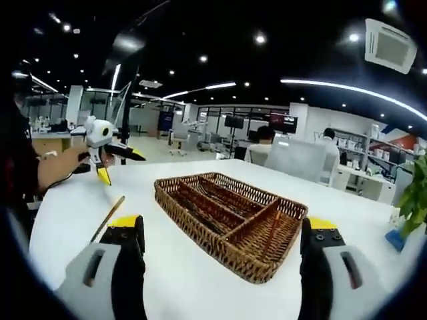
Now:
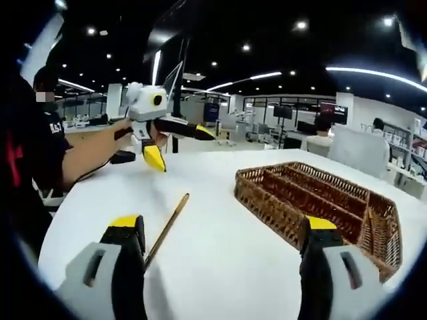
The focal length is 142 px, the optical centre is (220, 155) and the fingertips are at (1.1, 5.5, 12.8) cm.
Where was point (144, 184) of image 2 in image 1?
[98, 190]
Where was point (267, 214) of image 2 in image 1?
[177, 217]
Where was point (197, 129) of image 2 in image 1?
[133, 152]
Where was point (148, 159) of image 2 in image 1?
[100, 177]
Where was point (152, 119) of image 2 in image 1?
[102, 145]
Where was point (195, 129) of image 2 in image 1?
[131, 152]
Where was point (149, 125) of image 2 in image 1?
[101, 149]
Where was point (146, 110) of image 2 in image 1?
[98, 139]
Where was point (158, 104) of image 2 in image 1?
[106, 134]
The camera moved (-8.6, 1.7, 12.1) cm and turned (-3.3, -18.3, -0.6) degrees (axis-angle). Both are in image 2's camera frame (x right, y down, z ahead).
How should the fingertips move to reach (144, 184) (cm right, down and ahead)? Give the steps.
Same point in image 1: (98, 190)
Lens distortion: too large to triangulate
Depth ≈ 28.0 cm
Right of the camera ≈ -17.1 cm
Down from the camera ≈ 6.4 cm
From the fingertips = (right, down, depth) − fingertips = (-17.1, 6.4, 28.0) − (1.1, 5.5, 12.8) = (-18.2, 0.9, 15.2) cm
Between the fingers? no
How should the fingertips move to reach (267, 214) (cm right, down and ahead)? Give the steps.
Same point in image 1: (177, 217)
Lens distortion: too large to triangulate
Depth ≈ 19.7 cm
Right of the camera ≈ 7.3 cm
Down from the camera ≈ 9.0 cm
From the fingertips = (right, down, depth) − fingertips = (7.3, 9.0, 19.7) − (1.1, 5.5, 12.8) = (6.2, 3.5, 6.9) cm
Between the fingers? no
